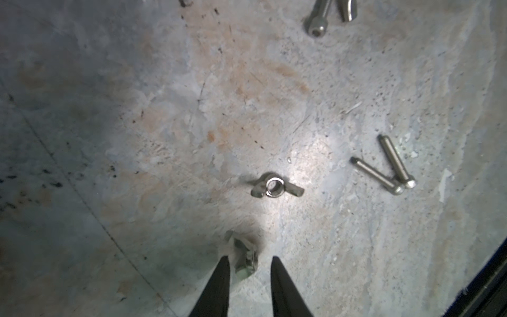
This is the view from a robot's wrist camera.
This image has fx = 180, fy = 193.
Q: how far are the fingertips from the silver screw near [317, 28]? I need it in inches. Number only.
4.6
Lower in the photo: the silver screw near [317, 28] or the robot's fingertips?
the robot's fingertips
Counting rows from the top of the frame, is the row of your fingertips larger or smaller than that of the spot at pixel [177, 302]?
smaller
